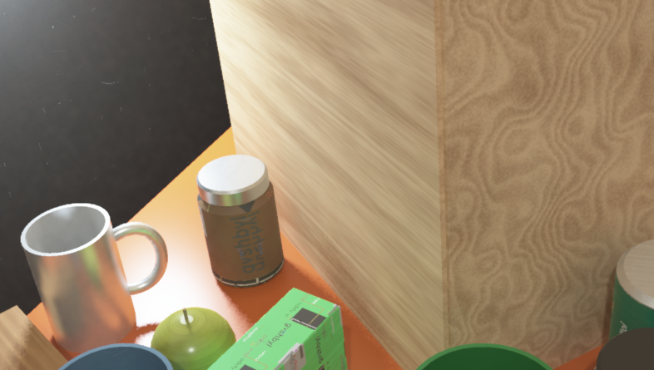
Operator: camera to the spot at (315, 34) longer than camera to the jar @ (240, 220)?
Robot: no
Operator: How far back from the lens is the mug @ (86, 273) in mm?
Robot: 661 millimeters
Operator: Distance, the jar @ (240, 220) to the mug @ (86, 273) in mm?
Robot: 122 millimeters
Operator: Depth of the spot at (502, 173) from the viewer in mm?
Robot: 522 millimeters
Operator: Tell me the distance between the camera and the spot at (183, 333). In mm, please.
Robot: 623 millimeters
